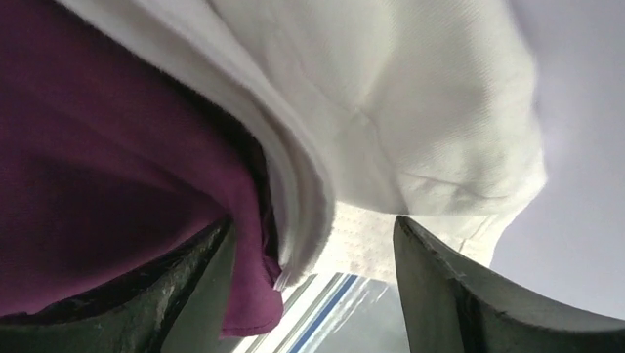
The depth of the spot at pixel (437,67) is 11.1 centimeters.
From the camera's viewpoint, the closer of the spot at pixel (294,142) and the spot at pixel (456,209) is the spot at pixel (294,142).
Relative to the camera, the spot at pixel (462,302) sits at a depth of 8.0 centimeters.
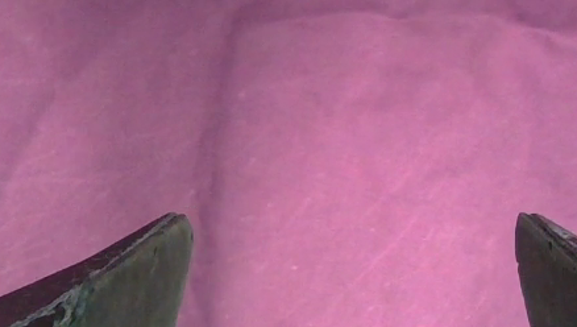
The depth of the spot at pixel (136,85) is 22.3 centimeters.
From the camera's viewpoint, the closer of the spot at pixel (198,232) and the spot at pixel (377,71) is the spot at pixel (377,71).
Relative to the camera, the spot at pixel (486,0) sits at a depth of 21.2 centimeters.
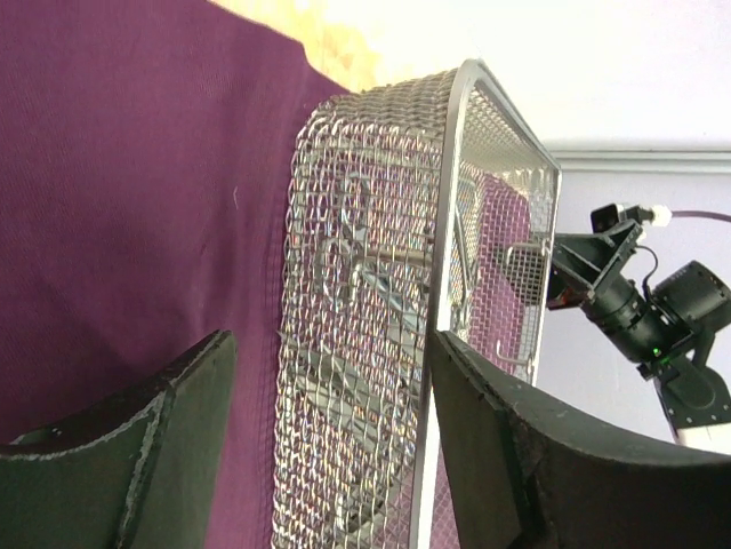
The depth of the spot at pixel (75,337) is 11.6 centimeters.
From the camera's viewpoint, the closer of the spot at pixel (448,188) and the spot at pixel (353,434) is the spot at pixel (448,188).
Relative to the camera, the spot at pixel (517,233) sits at a depth of 46.7 centimeters.
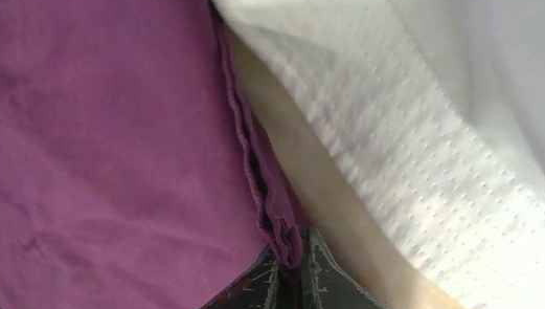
The depth of the spot at pixel (122,138) is 22.8 centimeters.
From the camera's viewpoint, the closer of the spot at pixel (286,47) and the spot at pixel (375,241) is the spot at pixel (286,47).
Relative to the camera, the spot at pixel (476,292) sits at a depth of 16.0 centimeters.
